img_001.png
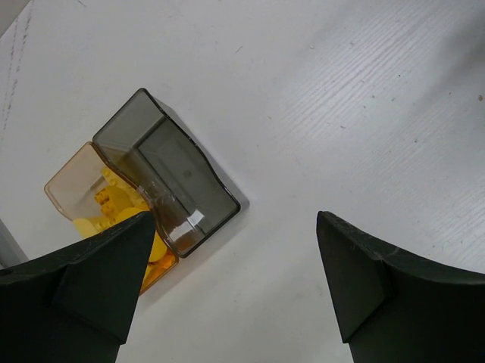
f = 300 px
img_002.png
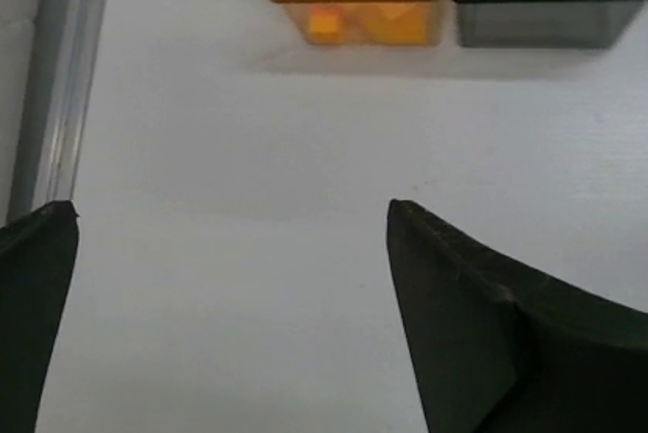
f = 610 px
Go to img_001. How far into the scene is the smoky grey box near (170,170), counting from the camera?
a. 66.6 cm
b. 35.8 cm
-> b
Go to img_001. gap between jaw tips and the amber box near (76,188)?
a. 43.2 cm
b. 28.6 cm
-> b
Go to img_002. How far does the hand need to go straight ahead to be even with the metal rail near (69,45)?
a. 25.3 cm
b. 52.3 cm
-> a
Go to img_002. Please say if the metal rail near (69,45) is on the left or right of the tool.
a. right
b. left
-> b
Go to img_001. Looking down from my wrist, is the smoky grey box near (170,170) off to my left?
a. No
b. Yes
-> b
